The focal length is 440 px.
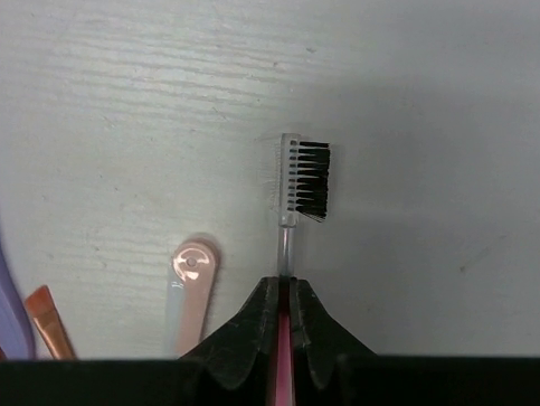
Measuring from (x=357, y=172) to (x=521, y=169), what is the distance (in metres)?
0.055

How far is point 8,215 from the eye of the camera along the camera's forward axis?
0.155m

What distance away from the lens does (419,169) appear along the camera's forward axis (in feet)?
0.481

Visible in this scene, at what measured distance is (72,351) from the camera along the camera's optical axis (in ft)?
0.539

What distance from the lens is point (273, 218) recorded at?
0.496 feet

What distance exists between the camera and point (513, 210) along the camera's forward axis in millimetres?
148

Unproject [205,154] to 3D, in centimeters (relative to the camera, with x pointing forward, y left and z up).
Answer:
(14.8, 2.1, 1.6)

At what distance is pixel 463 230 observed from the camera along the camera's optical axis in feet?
0.491

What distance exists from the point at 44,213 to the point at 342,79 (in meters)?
0.111

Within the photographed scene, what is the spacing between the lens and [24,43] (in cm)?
14.4

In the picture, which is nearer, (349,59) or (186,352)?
(186,352)

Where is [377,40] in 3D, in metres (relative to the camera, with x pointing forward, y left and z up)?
(0.140, -0.034, 0.051)

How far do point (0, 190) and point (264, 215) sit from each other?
0.300 feet

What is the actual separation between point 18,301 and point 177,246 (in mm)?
63

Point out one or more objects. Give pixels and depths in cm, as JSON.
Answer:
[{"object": "slim pink-handled brow brush", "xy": [304, 178], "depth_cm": 14.2}, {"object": "pale pink round-tipped stick", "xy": [192, 284], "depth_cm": 15.6}]

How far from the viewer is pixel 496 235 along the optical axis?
0.491 feet

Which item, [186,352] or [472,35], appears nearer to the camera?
[186,352]
